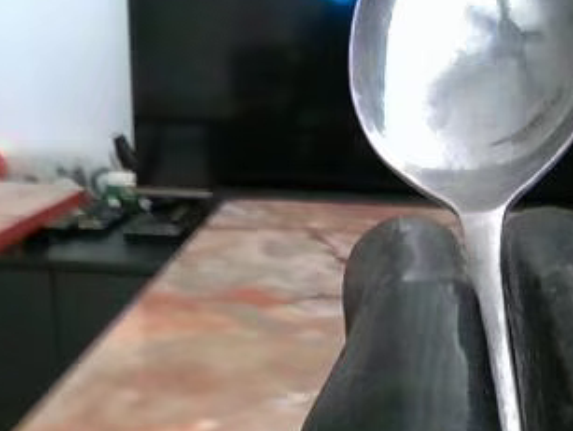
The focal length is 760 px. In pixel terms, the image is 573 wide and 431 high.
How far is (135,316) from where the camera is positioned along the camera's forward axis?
615 millimetres

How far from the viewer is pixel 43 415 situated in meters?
0.456

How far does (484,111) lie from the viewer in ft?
0.377

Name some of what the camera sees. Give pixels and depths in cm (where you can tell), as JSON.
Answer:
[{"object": "dark television screen", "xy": [275, 41]}, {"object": "spoon", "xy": [475, 53], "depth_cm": 11.7}]

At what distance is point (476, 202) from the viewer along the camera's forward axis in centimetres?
11.0

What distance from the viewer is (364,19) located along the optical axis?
0.408 ft

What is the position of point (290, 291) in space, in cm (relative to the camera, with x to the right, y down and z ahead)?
(0.4, 6.9, 66.9)

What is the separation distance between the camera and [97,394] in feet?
1.579

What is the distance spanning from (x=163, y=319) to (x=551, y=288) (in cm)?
55.2

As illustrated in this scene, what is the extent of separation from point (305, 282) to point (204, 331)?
0.464 ft

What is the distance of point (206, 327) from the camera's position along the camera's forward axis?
23.16 inches

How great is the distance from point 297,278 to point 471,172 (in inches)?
23.38

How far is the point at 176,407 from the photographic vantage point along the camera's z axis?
46.4 cm

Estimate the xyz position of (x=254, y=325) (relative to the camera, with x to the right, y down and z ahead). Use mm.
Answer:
(-25, 87, 592)
